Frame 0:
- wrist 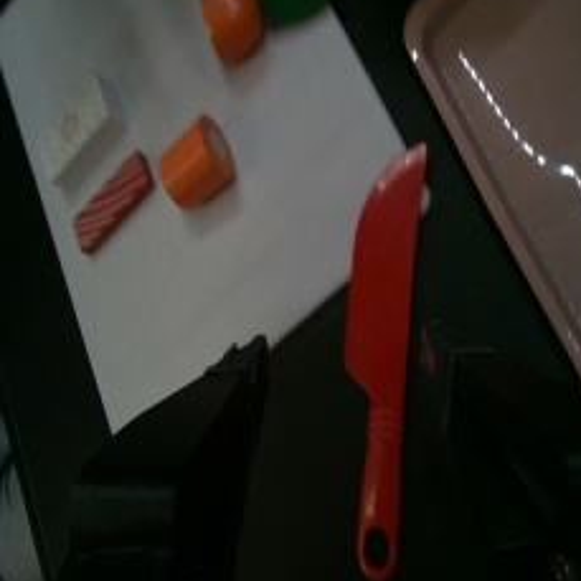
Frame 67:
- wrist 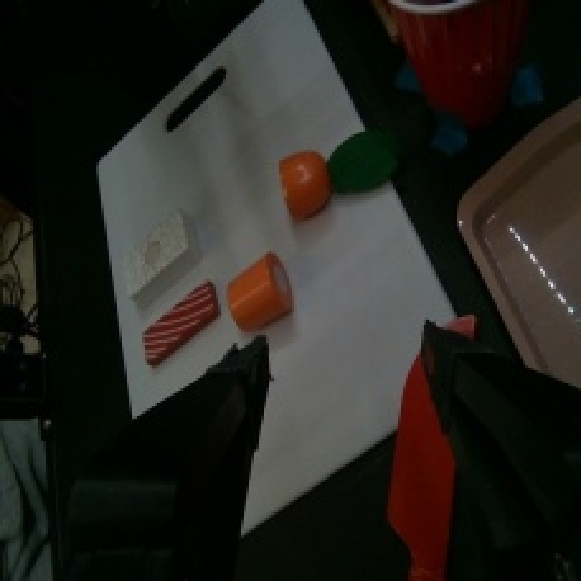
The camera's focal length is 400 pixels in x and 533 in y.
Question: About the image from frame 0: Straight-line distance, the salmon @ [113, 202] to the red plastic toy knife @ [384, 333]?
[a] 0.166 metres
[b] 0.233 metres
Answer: [b]

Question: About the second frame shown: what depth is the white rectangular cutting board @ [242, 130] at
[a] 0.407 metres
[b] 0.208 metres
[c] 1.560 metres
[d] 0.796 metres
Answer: [a]

